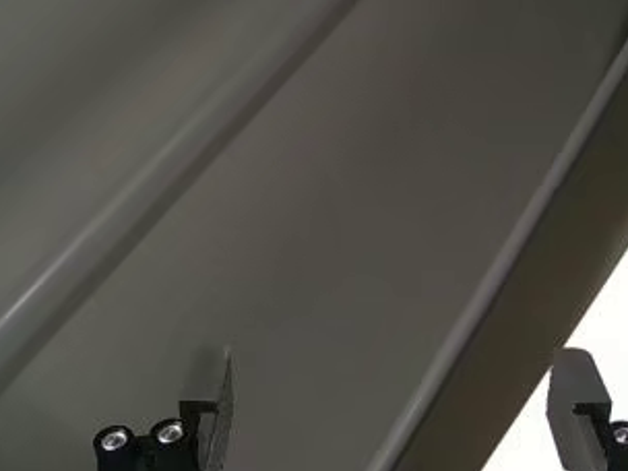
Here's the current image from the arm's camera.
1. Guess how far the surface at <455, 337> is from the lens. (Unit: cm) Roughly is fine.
87 cm.
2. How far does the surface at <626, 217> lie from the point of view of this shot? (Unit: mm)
1332 mm.
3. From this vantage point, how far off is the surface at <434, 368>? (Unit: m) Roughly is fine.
0.85 m.
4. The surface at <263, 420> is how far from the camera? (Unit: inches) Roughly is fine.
37 in.
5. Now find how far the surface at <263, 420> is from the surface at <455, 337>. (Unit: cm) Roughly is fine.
24 cm.
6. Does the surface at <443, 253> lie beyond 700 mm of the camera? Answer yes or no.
Yes.
